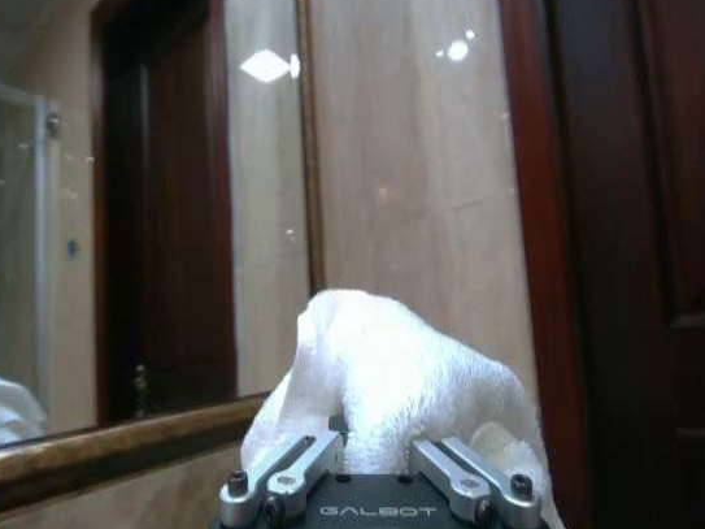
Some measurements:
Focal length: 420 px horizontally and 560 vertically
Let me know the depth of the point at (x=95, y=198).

1556 mm

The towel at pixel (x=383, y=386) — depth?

198 mm

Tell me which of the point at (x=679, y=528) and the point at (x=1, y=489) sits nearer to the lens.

the point at (x=1, y=489)

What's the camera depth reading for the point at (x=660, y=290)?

728 mm

